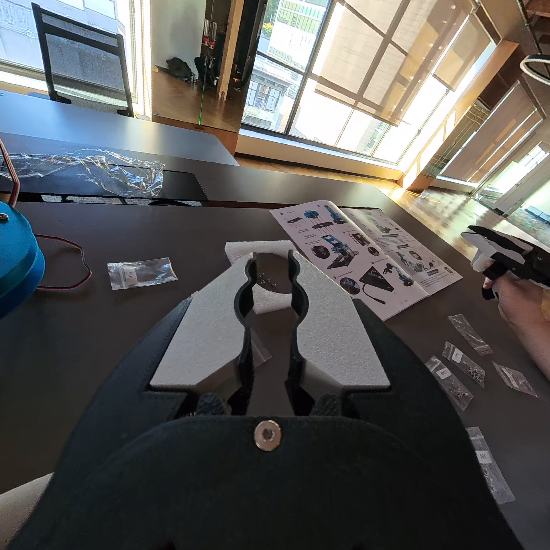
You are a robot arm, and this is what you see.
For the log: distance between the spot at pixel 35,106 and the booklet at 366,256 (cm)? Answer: About 179.3cm.
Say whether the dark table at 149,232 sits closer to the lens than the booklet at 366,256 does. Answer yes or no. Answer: Yes.
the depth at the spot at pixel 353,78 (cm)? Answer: Estimated at 366.6cm.
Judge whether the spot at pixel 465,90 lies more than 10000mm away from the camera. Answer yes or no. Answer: No.
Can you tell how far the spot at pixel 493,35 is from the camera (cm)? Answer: Its depth is about 403.5cm.
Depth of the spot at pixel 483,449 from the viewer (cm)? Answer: Somewhere near 25.3cm.
